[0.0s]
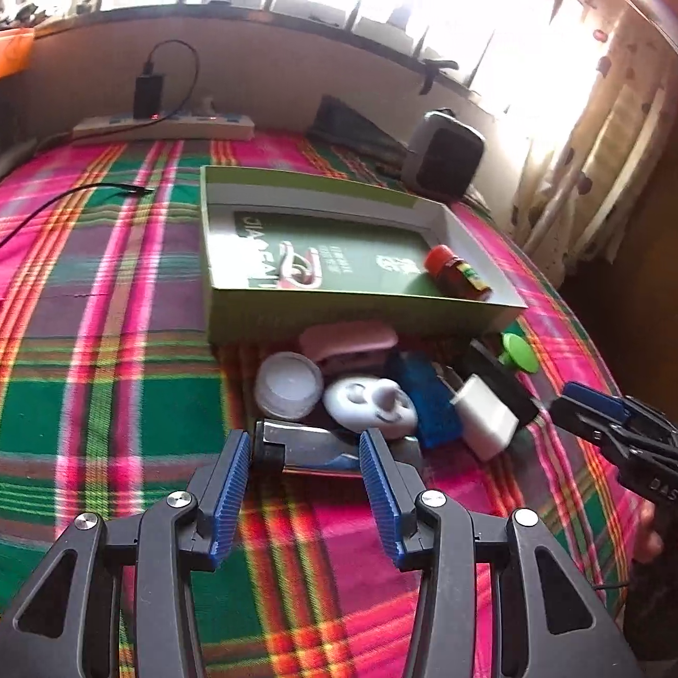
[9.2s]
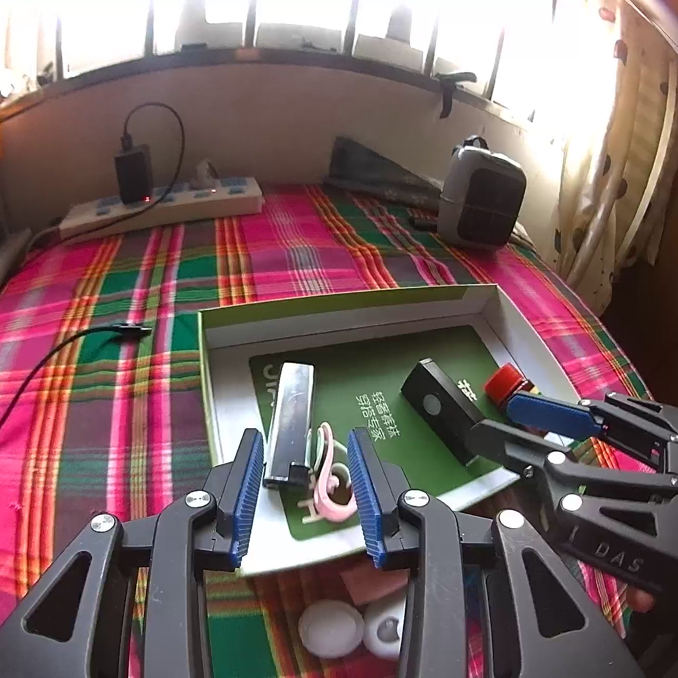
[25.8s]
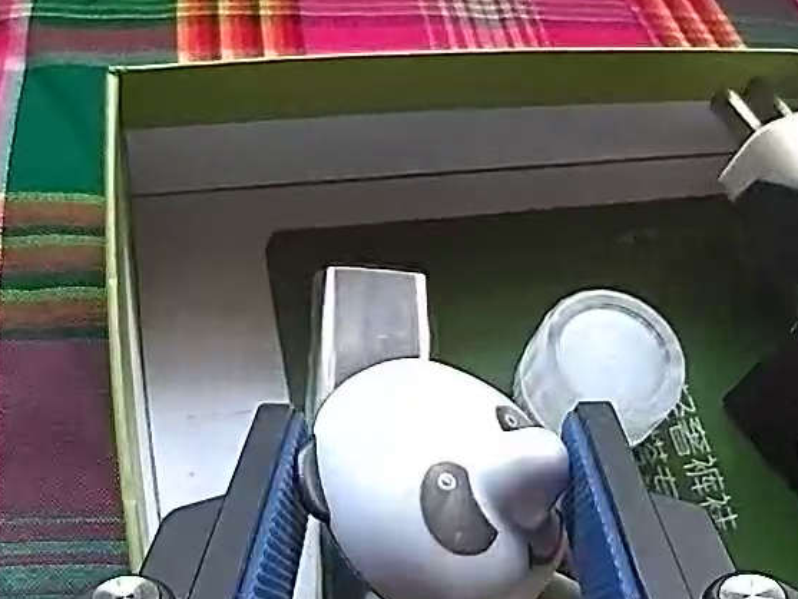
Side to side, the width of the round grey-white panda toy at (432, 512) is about 38 millimeters.
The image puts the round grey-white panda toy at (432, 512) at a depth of 103 millimeters.
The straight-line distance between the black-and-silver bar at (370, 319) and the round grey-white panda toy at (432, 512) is 53 millimeters.
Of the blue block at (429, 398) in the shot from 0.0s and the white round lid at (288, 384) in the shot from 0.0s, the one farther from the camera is the blue block.
